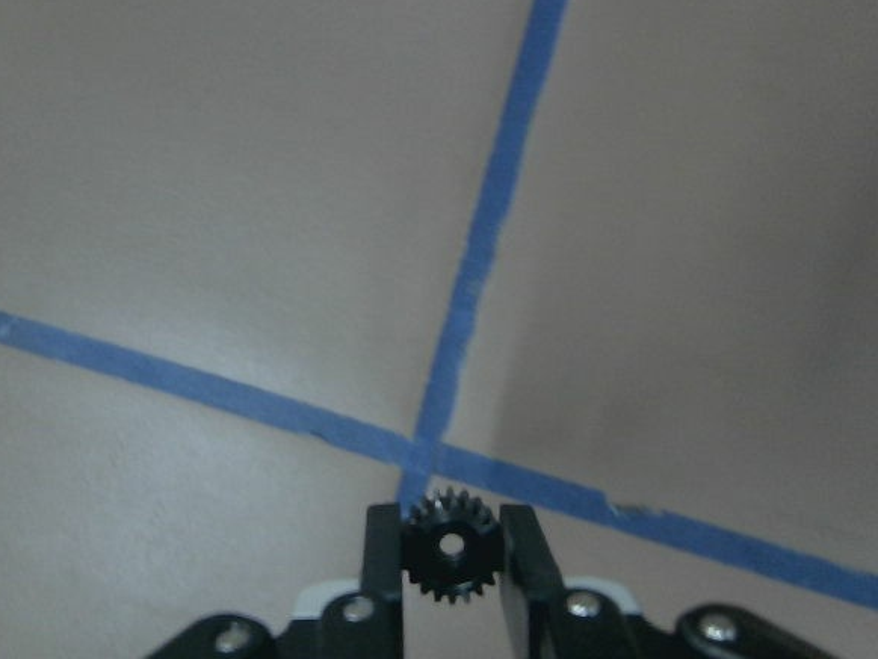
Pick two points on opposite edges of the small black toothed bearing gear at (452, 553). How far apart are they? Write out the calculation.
Real size ~ 2.5 cm
Edge pixels: (452, 490), (452, 602)
Apparent size = 602 - 490 = 112 px
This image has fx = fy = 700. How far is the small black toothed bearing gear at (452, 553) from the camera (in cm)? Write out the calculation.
Depth = focal length * real size / apparent size = 700 * 2.5 / 112 = 15.6 cm
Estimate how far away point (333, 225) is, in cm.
21.6
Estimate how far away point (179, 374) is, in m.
0.221
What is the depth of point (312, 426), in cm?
21.7
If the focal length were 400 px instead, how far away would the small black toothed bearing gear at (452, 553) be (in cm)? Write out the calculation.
Depth = focal length * real size / apparent size = 400 * 2.5 / 112 = 8.9 cm
